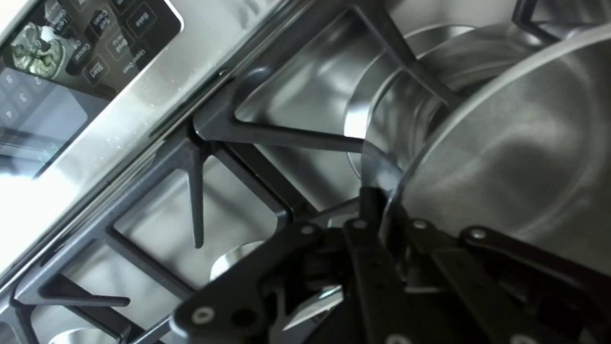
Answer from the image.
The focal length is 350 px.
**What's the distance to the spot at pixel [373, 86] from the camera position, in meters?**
0.281 meters.

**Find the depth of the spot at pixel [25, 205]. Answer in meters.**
0.269 meters.

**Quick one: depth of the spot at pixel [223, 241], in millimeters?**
348 millimeters.

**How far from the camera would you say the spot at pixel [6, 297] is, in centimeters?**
28.9 centimeters.

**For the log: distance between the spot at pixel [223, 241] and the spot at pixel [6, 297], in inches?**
7.0 inches.

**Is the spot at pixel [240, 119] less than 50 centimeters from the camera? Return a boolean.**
True

